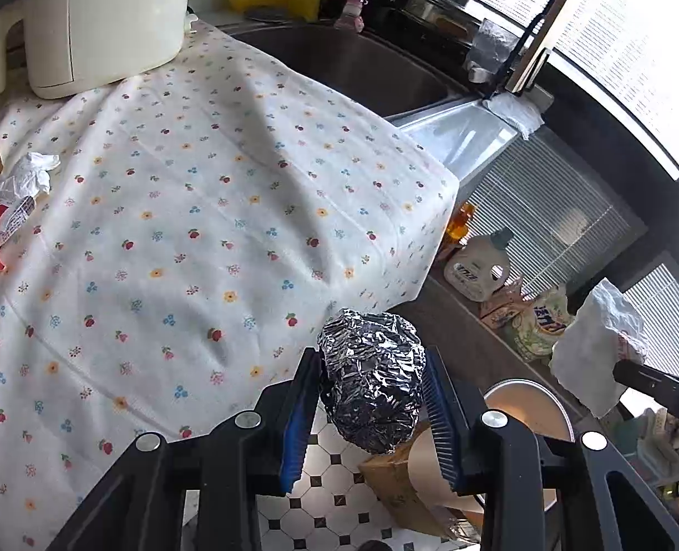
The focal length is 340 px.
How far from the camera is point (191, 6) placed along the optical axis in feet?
1.402

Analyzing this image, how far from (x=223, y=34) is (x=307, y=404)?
1.630 ft

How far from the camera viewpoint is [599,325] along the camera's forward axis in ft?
0.652

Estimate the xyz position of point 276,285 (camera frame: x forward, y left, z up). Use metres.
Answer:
(0.202, 0.038, -0.006)

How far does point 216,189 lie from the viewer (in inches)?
9.20

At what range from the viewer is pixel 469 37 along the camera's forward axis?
1.541ft

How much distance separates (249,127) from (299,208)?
0.102 meters

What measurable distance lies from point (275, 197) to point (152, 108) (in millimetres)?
175

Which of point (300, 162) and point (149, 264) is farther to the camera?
point (300, 162)

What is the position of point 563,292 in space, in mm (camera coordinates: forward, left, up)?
(761, -590, -49)

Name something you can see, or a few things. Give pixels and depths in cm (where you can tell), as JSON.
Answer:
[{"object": "foil ball", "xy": [372, 379], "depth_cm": 9.6}, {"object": "flowered cloth", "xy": [192, 226], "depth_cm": 21.0}, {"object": "cardboard box", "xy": [403, 481]}]

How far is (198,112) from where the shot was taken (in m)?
0.278

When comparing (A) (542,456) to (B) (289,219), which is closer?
(A) (542,456)

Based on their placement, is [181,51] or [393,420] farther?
[181,51]

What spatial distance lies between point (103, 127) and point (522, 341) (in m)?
1.041

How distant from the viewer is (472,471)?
0.061 meters

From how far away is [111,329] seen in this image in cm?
16.0

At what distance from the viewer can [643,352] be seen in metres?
0.175
